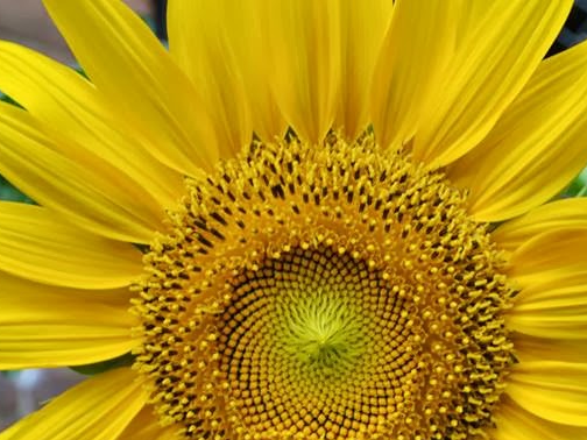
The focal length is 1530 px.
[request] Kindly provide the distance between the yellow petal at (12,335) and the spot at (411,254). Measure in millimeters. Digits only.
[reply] 75
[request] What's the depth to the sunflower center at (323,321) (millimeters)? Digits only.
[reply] 303
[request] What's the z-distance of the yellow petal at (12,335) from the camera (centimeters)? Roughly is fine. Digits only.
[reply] 28
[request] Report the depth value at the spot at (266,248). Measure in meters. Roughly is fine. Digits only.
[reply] 0.30
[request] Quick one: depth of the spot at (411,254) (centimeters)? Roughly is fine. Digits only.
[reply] 29
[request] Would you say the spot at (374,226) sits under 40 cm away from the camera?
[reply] yes
